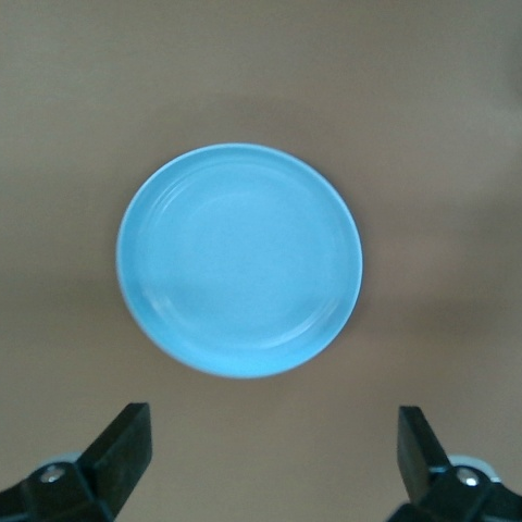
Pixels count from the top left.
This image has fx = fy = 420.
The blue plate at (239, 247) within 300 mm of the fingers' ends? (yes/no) yes
